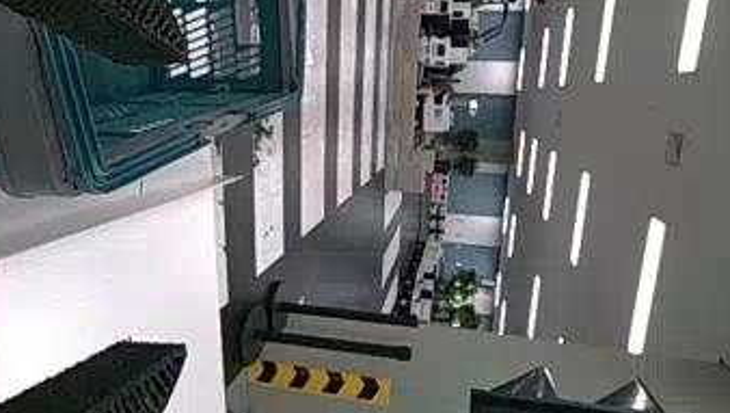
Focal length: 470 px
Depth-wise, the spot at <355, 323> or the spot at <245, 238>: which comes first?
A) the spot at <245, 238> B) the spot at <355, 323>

A

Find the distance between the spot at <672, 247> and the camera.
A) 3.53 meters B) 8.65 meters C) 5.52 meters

A

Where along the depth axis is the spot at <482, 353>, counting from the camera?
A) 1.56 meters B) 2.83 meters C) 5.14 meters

B

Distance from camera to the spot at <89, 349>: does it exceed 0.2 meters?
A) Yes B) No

A

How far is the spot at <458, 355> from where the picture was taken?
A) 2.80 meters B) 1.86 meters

A

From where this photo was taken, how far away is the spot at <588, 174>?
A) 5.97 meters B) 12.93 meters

A

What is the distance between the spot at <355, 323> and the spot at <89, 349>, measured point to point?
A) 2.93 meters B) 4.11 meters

A

